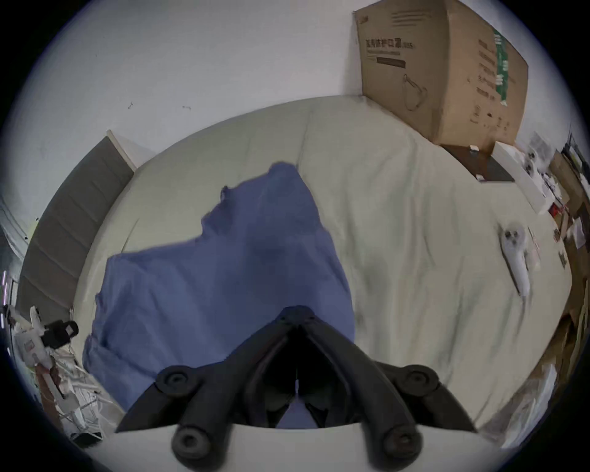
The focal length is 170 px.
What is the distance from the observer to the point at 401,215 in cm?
23.6

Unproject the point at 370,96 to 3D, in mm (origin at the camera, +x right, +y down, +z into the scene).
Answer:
(358, -663, 599)

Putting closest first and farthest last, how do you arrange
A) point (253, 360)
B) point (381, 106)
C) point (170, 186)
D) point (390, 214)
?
point (253, 360)
point (390, 214)
point (170, 186)
point (381, 106)

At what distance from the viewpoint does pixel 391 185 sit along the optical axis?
0.897ft

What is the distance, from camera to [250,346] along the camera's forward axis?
65 millimetres

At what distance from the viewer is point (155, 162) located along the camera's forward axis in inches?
27.21

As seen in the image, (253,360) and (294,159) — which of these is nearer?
(253,360)

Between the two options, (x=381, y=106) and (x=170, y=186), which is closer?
(x=170, y=186)

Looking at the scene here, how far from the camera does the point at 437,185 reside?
0.842 ft

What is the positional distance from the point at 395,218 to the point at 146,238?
0.53 metres

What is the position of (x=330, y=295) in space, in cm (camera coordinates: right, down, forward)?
(3.9, 6.5, 18.2)

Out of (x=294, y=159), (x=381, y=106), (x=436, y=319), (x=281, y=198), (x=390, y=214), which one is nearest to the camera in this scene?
(x=436, y=319)

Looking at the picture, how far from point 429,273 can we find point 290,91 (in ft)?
3.05

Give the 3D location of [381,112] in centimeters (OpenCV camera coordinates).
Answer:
(31.8, -45.7, 48.3)

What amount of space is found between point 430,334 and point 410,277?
0.08m

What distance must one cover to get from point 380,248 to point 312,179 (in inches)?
6.93

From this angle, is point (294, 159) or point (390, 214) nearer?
point (390, 214)

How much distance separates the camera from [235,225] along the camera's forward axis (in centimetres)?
27.2

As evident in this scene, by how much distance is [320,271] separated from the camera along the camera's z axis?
0.642 ft

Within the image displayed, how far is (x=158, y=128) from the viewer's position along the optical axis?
0.67 m

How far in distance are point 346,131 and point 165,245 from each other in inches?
20.58

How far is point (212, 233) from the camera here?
277 millimetres

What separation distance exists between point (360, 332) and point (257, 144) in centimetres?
49.9
